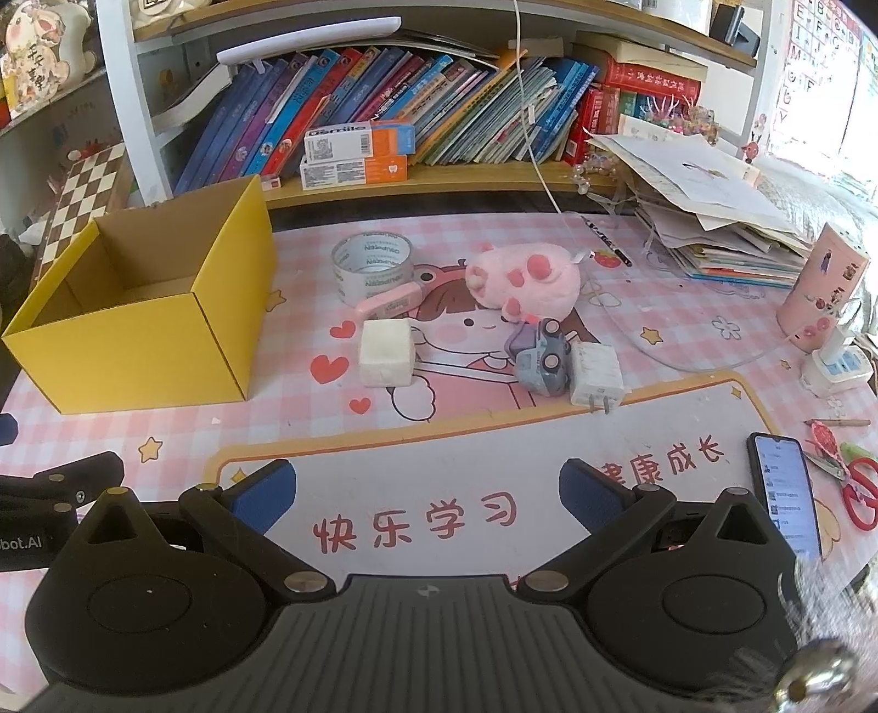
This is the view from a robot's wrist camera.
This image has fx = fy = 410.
Which thirds line could the yellow cardboard box @ (147, 313) reach without crossing the centre of the frame: left or right?
Left.
From the camera's view, does putting your hand on the left side of the pink plush toy and pushing move the pink plush toy toward the white foam block @ (385, 340)?
No.
To stop the white foam block @ (385, 340) from being pushed sideways into the pink plush toy, which side of the white foam block @ (385, 340) should a stopper go on, right or left, as the camera sees it?
Right.
